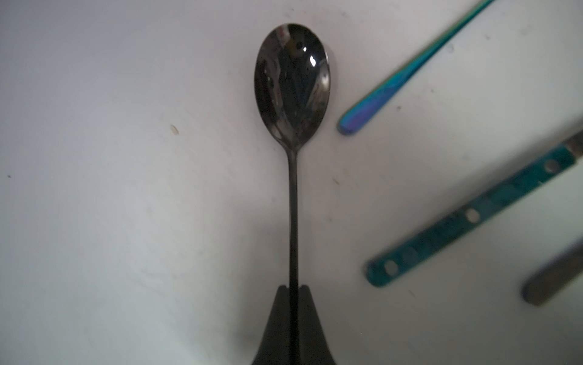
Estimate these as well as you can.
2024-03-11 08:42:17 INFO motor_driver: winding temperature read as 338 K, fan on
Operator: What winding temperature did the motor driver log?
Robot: 338 K
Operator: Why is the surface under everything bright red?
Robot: It isn't red; it's whitish.
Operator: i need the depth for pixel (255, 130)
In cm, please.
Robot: About 11.3 centimetres.
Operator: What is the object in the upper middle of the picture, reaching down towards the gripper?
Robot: It is a shiny, dark spoon with a long, thin handle.
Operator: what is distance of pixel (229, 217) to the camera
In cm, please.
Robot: About 10.7 centimetres.
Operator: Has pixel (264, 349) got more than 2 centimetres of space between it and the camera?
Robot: Yes.
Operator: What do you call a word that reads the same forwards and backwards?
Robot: A palindrome.
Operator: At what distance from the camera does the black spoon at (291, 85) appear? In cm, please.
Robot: About 9.9 centimetres.
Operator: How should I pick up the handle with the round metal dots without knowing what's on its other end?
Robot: Hold it by the handle, carefully.
